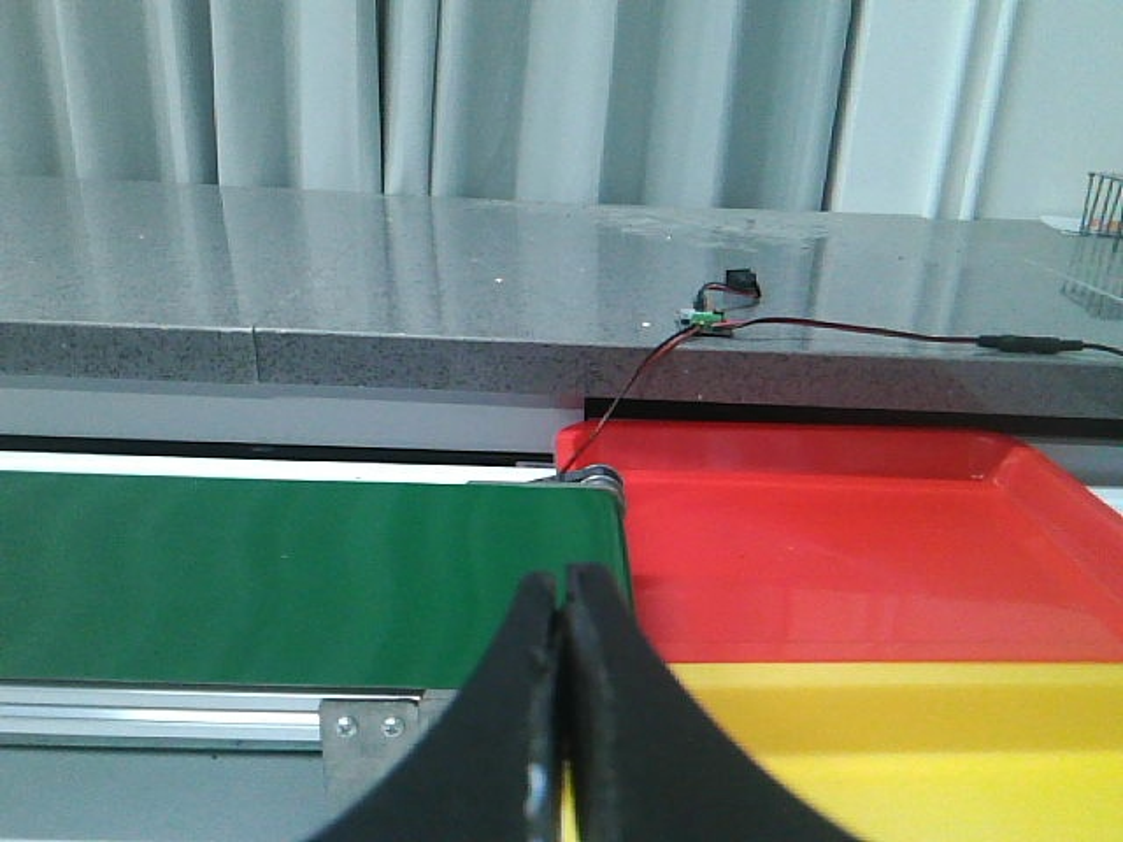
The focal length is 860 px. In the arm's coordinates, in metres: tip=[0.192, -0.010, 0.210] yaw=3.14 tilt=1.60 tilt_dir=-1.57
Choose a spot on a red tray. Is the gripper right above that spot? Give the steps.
Red tray: pixel (844, 544)
Spot straight below the gripper: below the image
Offset right in the image ≈ 0.171 m
Offset up in the image ≈ 0.367 m
Image right, in the arm's axes = (cos(yaw), sin(yaw)) = (cos(3.14), sin(3.14)) = (-1.000, 0.002)
Image up, in the arm's axes = (-sin(yaw), cos(yaw)) = (-0.002, -1.000)
Move = offset right · image right + offset up · image up = 0.171 · (-1.000, 0.002) + 0.367 · (-0.002, -1.000) = (-0.172, -0.367) m
Target = tip + move = (0.192, -0.010) + (-0.172, -0.367) = (0.020, -0.377) m
Length of the move = √((-0.172)² + (-0.367)²) = 0.405 m
Lined up (within 0.02 m)? 0.405 ≥ 0.02, so no
